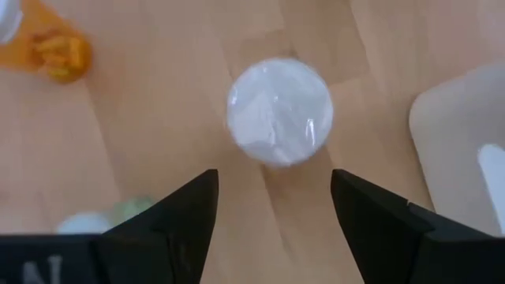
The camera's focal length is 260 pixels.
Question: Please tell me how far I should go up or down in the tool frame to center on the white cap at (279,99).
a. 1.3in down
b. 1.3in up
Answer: b

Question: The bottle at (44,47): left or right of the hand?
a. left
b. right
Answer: a

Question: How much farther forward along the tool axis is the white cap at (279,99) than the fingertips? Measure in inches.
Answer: 0.4in.

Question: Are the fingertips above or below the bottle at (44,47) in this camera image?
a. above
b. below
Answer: b

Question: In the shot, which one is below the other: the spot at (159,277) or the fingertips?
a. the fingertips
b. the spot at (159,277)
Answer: b

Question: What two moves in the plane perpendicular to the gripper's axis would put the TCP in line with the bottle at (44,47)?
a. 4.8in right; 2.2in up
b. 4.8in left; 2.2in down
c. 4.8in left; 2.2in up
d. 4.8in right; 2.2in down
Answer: c

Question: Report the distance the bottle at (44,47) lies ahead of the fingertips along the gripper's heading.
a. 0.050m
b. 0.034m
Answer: a

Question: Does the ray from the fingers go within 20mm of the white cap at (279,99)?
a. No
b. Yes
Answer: a

